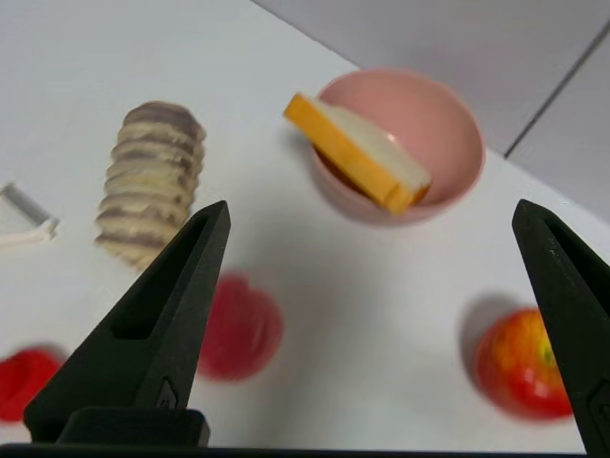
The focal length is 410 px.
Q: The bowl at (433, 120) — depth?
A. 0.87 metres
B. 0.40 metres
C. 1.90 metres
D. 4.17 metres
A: B. 0.40 metres
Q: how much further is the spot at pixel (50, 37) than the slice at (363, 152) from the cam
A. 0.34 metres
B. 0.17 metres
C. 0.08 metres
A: B. 0.17 metres
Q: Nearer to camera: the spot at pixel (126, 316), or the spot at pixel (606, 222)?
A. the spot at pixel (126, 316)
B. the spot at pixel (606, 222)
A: A. the spot at pixel (126, 316)
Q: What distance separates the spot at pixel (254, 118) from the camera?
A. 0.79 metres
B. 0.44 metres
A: B. 0.44 metres
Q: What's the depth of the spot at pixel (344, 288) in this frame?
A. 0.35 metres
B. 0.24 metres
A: A. 0.35 metres
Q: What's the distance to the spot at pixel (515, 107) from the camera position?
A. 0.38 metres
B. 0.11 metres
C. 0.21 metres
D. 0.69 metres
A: A. 0.38 metres
